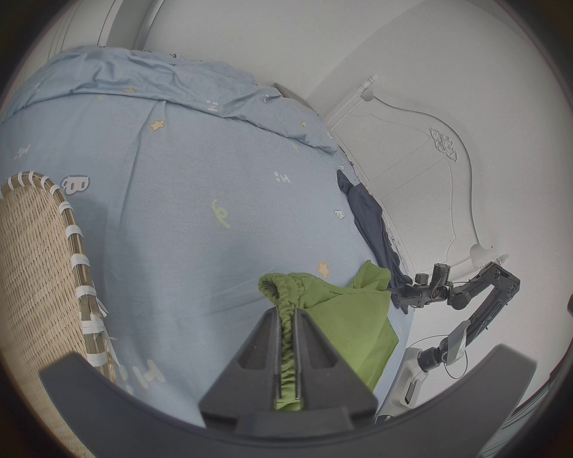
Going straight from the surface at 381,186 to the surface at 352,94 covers 78 centimeters.
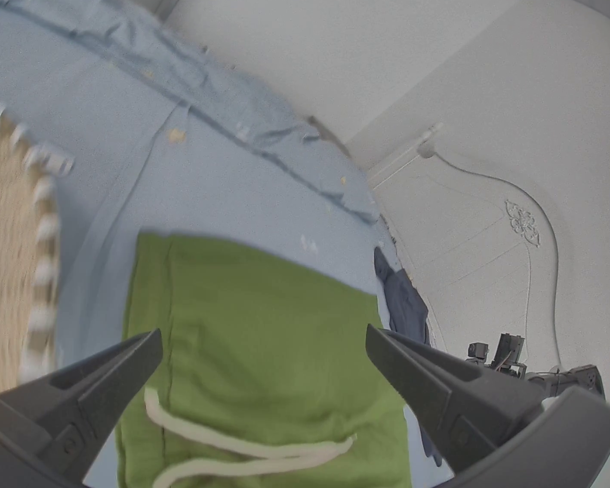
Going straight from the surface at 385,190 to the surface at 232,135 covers 104 centimeters.
